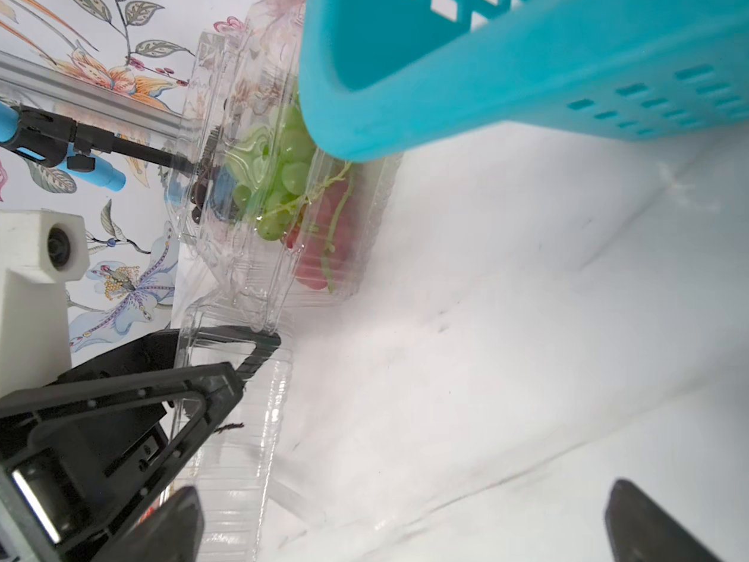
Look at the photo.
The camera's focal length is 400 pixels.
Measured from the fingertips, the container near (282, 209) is 0.173 meters away.
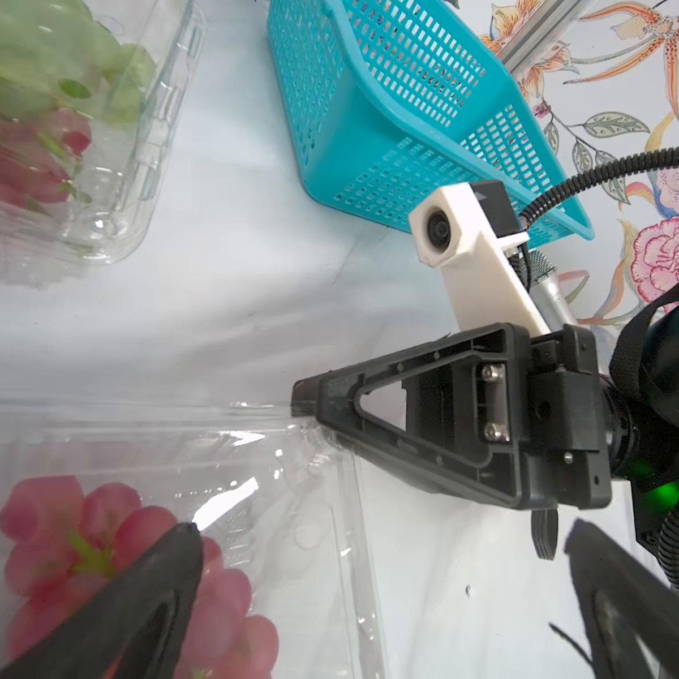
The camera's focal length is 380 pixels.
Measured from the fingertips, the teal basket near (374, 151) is 0.212 meters away.
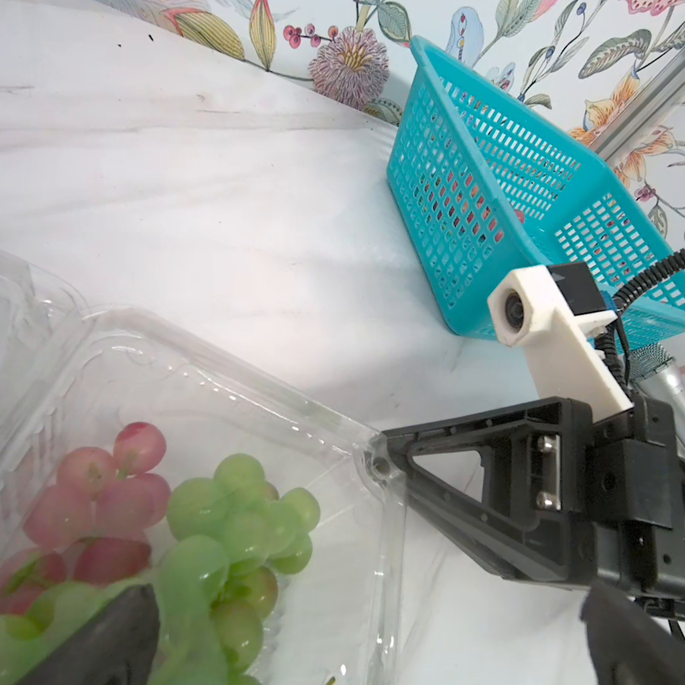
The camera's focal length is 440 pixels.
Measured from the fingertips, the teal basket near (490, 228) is 0.262 meters away.
